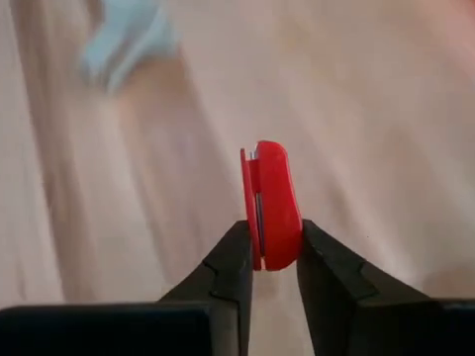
**What width must the gripper clear to close on the small red plastic stapler at [268, 202]? Roughly is fine. Answer in a sentence.**
That'd be about 16 millimetres.

**Please tell me the depth of the small red plastic stapler at [268, 202] as seen from the camera. Roughly is fine. Tell me briefly.**
98 millimetres.

**How long is it, the small red plastic stapler at [268, 202]? Roughly is fine. Tell me briefly.**
40 millimetres or so.

